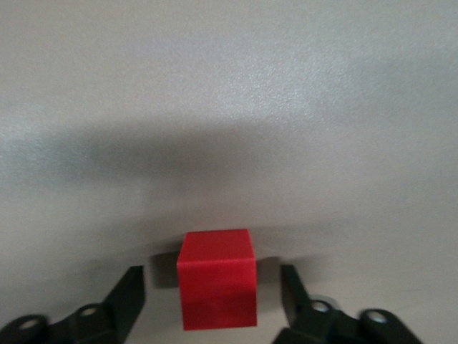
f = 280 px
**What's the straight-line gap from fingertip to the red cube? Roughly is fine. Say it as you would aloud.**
four centimetres

